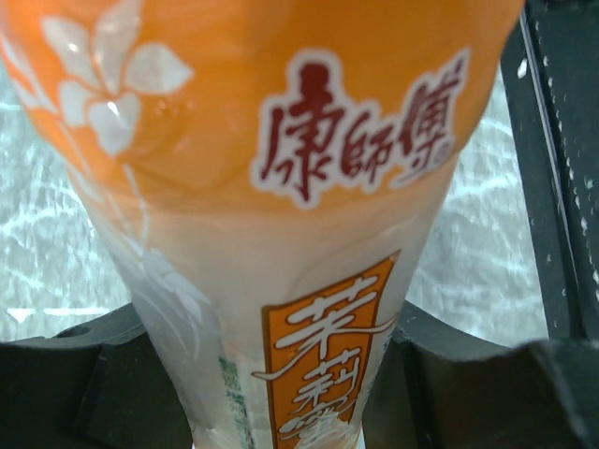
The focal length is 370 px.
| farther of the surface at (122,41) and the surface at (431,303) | The surface at (431,303). |
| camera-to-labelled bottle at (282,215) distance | 4.8 centimeters. |
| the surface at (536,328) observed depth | 24.7 centimeters. |
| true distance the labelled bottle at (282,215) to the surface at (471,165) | 28.1 centimeters. |
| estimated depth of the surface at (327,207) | 4.9 centimeters. |
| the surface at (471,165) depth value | 28.8 centimeters. |
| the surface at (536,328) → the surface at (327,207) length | 26.4 centimeters. |
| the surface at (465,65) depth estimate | 4.6 centimeters. |
